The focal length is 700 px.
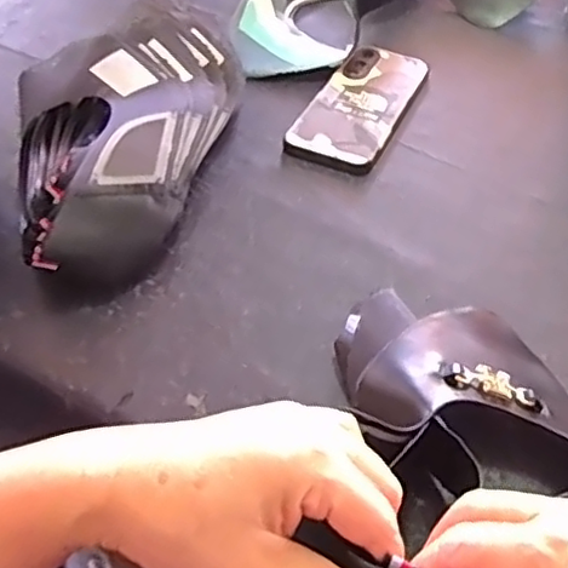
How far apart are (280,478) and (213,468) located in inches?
0.87

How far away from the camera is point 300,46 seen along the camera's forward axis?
669 millimetres

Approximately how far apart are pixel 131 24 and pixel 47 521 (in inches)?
18.08

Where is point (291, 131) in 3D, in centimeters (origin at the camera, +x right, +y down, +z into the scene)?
(0.7, -12.8, 58.7)

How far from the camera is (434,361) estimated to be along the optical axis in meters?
0.41

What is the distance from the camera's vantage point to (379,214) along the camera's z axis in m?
0.53

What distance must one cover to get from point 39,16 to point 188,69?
0.24 metres

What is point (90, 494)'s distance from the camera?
0.26 meters

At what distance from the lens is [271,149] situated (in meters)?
0.59

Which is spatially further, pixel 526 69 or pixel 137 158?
pixel 526 69

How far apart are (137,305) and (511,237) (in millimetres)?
272

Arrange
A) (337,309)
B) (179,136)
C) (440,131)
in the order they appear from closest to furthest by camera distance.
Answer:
(337,309) → (179,136) → (440,131)

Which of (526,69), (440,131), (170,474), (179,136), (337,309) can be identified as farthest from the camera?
(526,69)

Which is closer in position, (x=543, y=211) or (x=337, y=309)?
(x=337, y=309)

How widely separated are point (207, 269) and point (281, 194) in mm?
84

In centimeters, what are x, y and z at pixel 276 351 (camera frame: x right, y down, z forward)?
(-0.1, 4.0, 46.9)

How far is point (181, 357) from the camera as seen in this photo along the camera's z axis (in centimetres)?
47.5

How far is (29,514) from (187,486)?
4.9cm

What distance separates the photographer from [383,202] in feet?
1.78

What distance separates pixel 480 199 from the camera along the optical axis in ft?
1.80

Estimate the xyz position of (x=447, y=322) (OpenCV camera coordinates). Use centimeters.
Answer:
(10.4, 2.4, 44.3)

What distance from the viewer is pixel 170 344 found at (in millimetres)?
482

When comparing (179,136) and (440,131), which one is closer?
(179,136)
